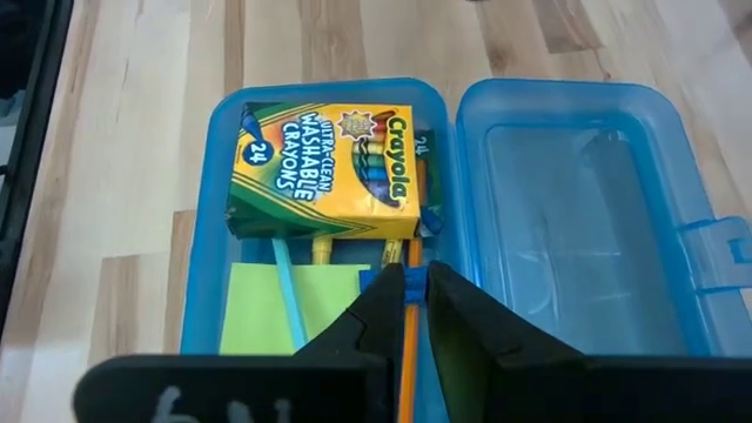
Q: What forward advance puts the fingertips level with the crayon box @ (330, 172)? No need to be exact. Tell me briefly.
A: Roughly 4 inches ahead of the tips.
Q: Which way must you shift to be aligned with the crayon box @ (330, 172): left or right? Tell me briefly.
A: It's left for the crayon box @ (330, 172).
